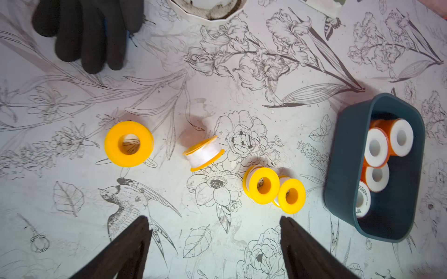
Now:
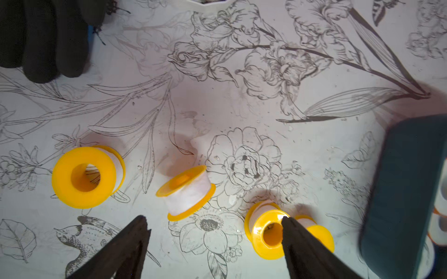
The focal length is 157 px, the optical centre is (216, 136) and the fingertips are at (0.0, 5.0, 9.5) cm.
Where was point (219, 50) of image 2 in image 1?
[221, 53]
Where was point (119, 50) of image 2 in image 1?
[147, 51]
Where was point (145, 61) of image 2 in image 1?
[167, 60]
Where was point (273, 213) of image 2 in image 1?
[264, 169]
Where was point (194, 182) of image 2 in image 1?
[211, 143]
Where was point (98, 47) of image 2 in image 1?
[131, 48]
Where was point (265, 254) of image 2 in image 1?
[260, 200]
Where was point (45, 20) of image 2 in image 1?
[97, 27]
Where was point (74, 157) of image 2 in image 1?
[121, 129]
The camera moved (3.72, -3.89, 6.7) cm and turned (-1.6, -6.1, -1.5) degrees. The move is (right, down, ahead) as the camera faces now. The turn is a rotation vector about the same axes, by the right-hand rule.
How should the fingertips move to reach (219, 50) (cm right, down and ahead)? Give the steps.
Match in image 1: (221, 53)
Lens distortion: small
Corrected for the turn = (221, 53) rotated by (1.6, 6.1, 1.5) degrees = (240, 47)
Parallax in x = 240 - 219 = 21 px
Pixels from centre = 240 - 216 = 24 px
Depth = (focal length * move right - pixels from centre * move ahead) / parallax = (157 * 3.72 - 24 * 6.7) / 21 = (584.04 - 160.8) / 21 = 423.24 / 21 = 20.2 cm
Right of the camera ≈ 0.4 cm
Down from the camera ≈ -10.5 cm
Offset = (right, down, depth) - fingertips = (0.4, -10.5, 20.2) - (0.0, 5.0, 9.5) = (0.4, -15.5, 10.7) cm
If I closed now, would that point be between the fingertips? no
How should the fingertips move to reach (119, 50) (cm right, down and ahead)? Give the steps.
Match in image 1: (147, 51)
Lens distortion: small
Corrected for the turn = (147, 51) rotated by (1.6, 6.1, 1.5) degrees = (167, 47)
Parallax in x = 167 - 119 = 48 px
Pixels from centre = 167 - 216 = -49 px
Depth = (focal length * move right - pixels from centre * move ahead) / parallax = (157 * 3.72 - (-49) * 6.7) / 48 = (584.04 - (-328.3)) / 48 = 912.34 / 48 = 19.0 cm
Right of the camera ≈ -11.7 cm
Down from the camera ≈ -9.8 cm
Offset = (right, down, depth) - fingertips = (-11.7, -9.8, 19.0) - (0.0, 5.0, 9.5) = (-11.7, -14.8, 9.5) cm
If I closed now, would that point be between the fingertips? no
